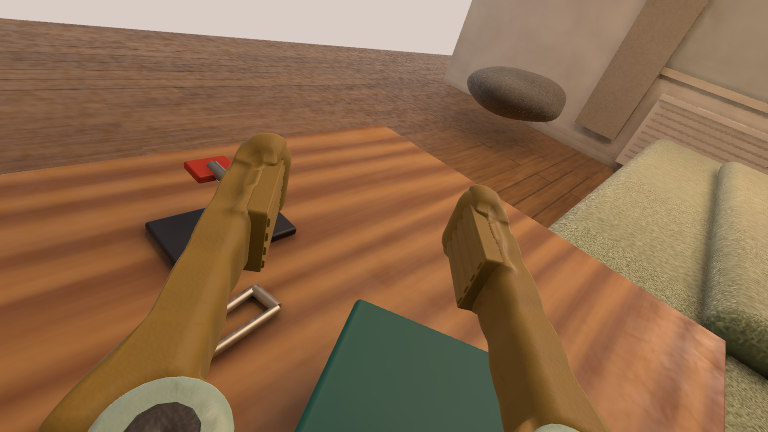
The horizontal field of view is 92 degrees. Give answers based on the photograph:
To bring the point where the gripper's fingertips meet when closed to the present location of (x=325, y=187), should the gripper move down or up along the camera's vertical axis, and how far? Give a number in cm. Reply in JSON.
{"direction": "up", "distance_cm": 3.1}

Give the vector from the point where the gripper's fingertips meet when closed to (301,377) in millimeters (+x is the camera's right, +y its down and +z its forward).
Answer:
(-56, 125, 135)

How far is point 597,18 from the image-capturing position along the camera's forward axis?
347.1cm

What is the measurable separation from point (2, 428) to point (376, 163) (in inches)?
18.65

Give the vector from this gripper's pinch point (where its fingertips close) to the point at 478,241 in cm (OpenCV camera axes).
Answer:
(3.3, 1.4, -2.2)

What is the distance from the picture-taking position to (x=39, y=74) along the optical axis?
2044mm

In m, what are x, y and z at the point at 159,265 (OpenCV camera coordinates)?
(-0.191, 0.042, 0.315)

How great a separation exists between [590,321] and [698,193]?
1.523 m

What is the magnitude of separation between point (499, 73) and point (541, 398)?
312.3cm

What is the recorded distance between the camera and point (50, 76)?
2060mm

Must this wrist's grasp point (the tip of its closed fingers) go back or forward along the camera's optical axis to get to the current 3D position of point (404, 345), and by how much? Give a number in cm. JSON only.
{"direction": "forward", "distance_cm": 8.2}

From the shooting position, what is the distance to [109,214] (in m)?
0.345

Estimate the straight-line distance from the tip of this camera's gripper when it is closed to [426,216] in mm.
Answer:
368

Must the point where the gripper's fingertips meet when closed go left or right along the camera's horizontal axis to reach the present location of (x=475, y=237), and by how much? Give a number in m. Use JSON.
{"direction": "right", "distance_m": 0.033}

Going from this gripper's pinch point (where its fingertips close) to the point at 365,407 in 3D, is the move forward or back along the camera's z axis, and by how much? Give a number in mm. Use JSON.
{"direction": "forward", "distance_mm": 46}

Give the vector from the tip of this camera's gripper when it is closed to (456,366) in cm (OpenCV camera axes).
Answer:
(4.6, 9.4, 8.0)

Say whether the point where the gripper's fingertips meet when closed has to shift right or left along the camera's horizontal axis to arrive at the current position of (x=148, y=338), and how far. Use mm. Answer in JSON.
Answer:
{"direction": "left", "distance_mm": 35}

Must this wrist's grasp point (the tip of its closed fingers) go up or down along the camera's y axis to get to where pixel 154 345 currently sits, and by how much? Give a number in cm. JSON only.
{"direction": "down", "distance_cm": 2.8}

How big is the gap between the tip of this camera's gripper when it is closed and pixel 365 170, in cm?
42.5

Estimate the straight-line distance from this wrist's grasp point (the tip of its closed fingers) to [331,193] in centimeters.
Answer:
35.0
